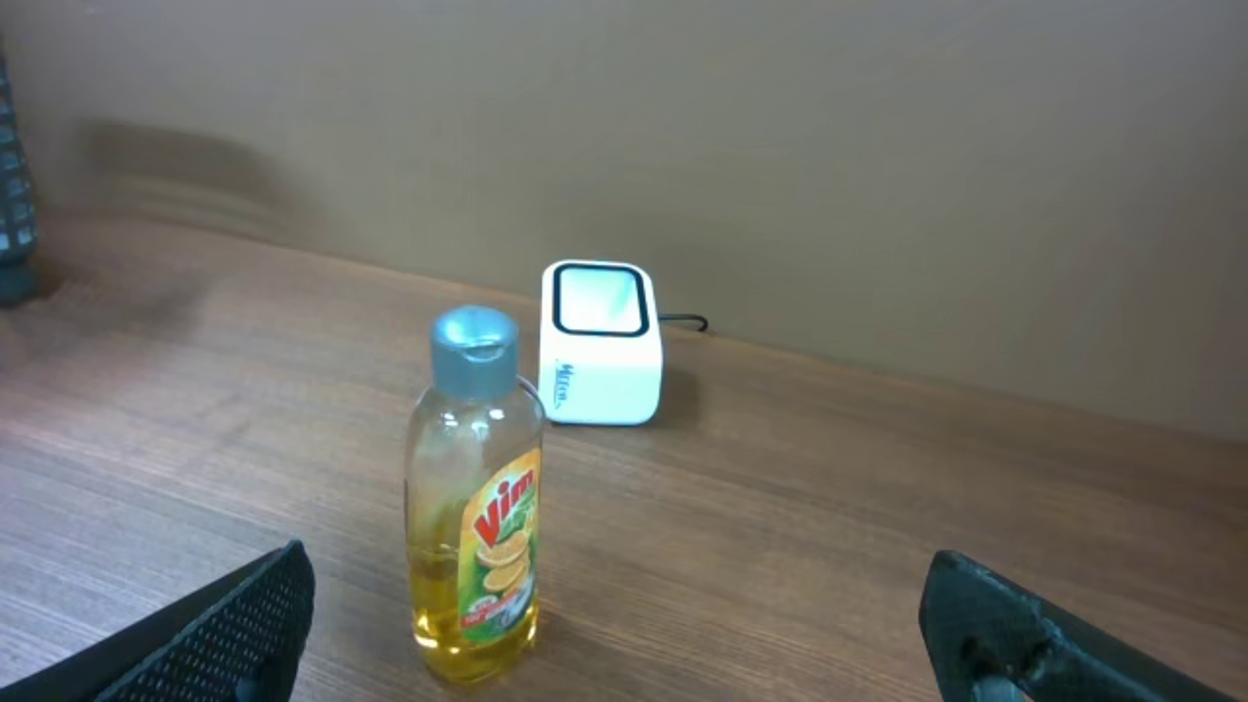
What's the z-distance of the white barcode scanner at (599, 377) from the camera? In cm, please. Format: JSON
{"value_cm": 45.5}
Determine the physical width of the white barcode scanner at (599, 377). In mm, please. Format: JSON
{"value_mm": 86}
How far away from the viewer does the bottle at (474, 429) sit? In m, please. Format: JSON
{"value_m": 0.229}
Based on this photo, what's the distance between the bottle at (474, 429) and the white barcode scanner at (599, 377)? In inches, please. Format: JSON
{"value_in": 9.0}
